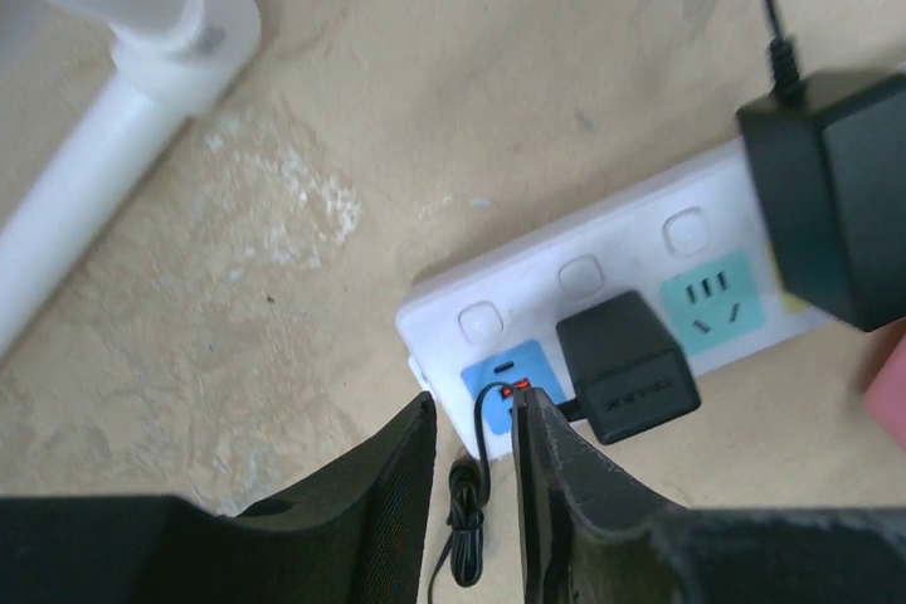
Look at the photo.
Looking from the bottom of the picture upward, is the plug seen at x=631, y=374 seen earlier than the white power strip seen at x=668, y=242?
yes
Taking the top-left corner as the origin, which would have the maximum y pixel coordinate, the plug or the white power strip?
the plug
